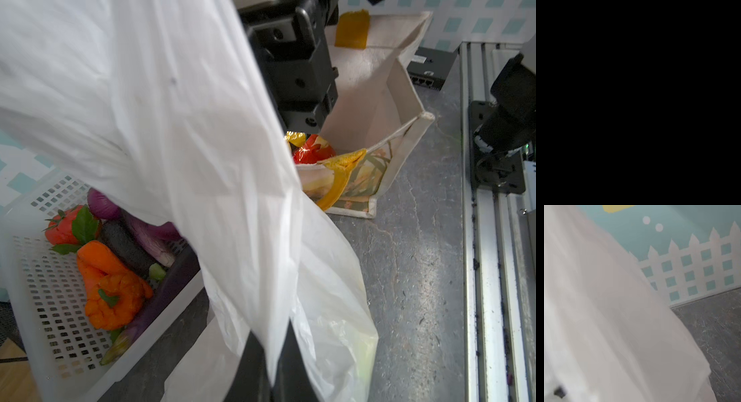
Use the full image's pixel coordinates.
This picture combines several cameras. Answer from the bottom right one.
Tell me how far into the scene the surface at x=740, y=247 sits, measured from the camera. I need it in centimetres. 62.8 cm
How far does the surface at x=679, y=248 lie from the point of view of this shot in centimetres? 63.5 cm
How much distance separates the camera from the surface at x=639, y=222 in centimetres? 60.2 cm
Which of these two is further from the camera: the surface at x=740, y=382, the surface at x=718, y=271? the surface at x=718, y=271
Find the distance between the surface at x=681, y=208 and the camera. I need it in centimetres. 58.2 cm
Can you tell how far the surface at x=720, y=232 is from the camera in centimetres? 61.0 cm
